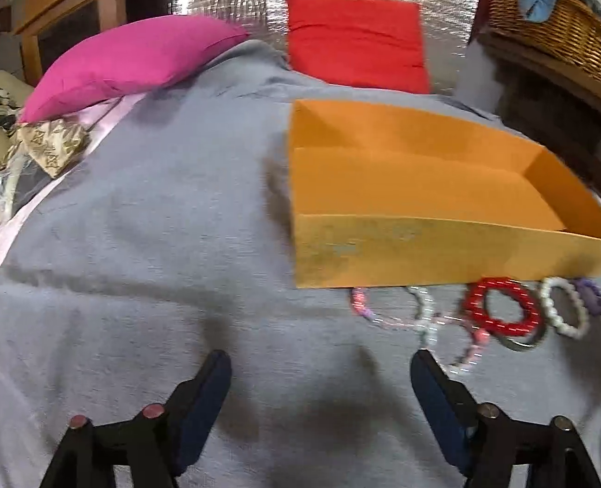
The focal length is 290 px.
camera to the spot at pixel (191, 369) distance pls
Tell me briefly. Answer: Maybe 14.3 cm.
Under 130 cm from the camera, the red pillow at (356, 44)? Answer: Yes.
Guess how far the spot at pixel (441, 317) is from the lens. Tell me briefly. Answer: Depth: 16.7 cm.
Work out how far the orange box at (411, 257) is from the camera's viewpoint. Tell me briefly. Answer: Estimated at 16.4 cm.
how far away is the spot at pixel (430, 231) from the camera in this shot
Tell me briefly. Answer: 14.7 cm, roughly.
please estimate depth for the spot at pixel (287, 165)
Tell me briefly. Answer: Close to 29.2 cm.
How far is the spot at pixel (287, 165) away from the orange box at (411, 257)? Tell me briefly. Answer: The distance is about 17.7 cm.
